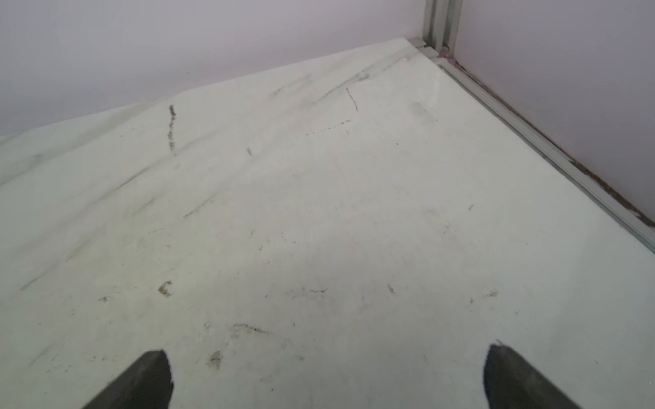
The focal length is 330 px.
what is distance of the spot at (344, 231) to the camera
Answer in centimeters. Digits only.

22.7

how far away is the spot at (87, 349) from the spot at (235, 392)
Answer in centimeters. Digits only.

9.0

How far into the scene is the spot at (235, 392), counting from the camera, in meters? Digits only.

0.172

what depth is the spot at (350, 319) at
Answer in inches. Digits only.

7.5

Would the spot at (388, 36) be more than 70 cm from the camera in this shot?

no

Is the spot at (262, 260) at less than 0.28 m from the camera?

yes

